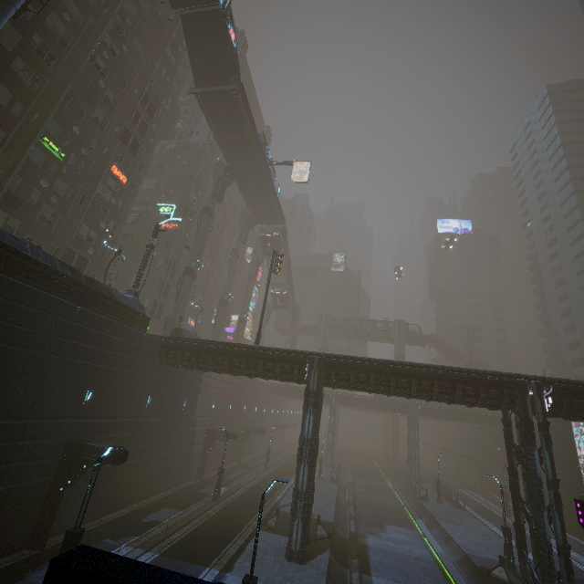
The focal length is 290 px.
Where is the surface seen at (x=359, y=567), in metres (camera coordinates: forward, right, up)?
(18.47, 4.24, -17.40)

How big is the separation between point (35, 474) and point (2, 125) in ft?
79.9

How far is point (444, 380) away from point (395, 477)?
4351 cm

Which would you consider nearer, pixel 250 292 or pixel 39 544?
pixel 39 544

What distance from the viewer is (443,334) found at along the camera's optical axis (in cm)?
7881

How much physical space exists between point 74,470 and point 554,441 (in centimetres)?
4729

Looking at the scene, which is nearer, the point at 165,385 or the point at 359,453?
the point at 165,385

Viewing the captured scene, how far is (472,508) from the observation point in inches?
1416

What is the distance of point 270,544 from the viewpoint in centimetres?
1889

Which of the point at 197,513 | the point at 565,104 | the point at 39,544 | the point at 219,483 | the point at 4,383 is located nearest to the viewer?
the point at 4,383

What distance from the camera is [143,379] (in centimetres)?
2203

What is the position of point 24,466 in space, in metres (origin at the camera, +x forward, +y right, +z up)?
(14.17, -13.00, -8.48)

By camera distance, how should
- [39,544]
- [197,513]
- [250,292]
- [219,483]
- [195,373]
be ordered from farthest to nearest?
1. [250,292]
2. [195,373]
3. [219,483]
4. [197,513]
5. [39,544]

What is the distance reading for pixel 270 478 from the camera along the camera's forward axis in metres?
35.8

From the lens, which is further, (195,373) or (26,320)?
(195,373)

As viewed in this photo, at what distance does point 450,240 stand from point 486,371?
49621 millimetres

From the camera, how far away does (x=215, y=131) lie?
36.0 m

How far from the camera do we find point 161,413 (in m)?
24.8

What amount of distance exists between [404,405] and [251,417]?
26.2 metres

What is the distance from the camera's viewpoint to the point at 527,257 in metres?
67.1

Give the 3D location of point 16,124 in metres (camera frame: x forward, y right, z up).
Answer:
(22.72, -21.41, 13.03)

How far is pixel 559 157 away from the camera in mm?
58438

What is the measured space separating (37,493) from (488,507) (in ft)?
157
